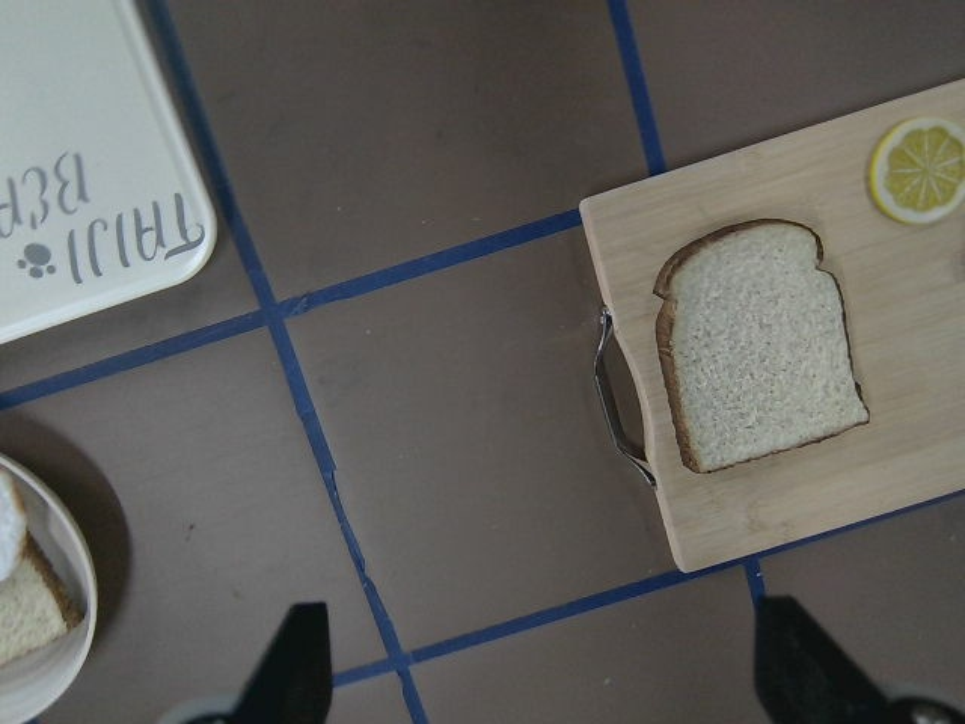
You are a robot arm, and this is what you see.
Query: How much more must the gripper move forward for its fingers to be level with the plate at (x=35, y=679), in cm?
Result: Approximately 25.5 cm.
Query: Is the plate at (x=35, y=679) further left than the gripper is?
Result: Yes.
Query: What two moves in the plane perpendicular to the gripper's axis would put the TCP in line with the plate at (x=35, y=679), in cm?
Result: Left: 29.3 cm / down: 17.0 cm.
